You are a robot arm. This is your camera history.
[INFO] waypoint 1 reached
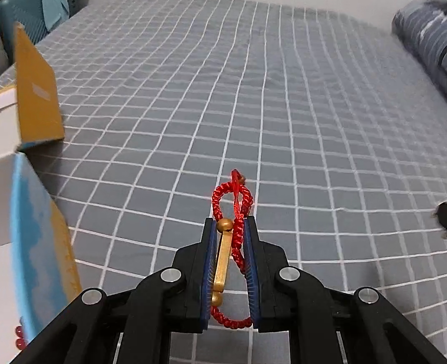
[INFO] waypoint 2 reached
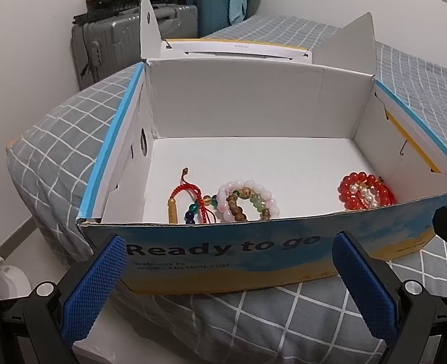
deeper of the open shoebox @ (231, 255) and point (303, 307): Point (303, 307).
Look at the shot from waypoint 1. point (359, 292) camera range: 6.3 centimetres.
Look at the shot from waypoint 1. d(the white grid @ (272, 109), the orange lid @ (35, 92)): 38.6 centimetres.
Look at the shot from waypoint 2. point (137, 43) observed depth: 67.6 centimetres.
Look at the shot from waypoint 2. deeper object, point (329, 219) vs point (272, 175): Point (272, 175).
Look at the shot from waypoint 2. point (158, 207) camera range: 27.9 centimetres.
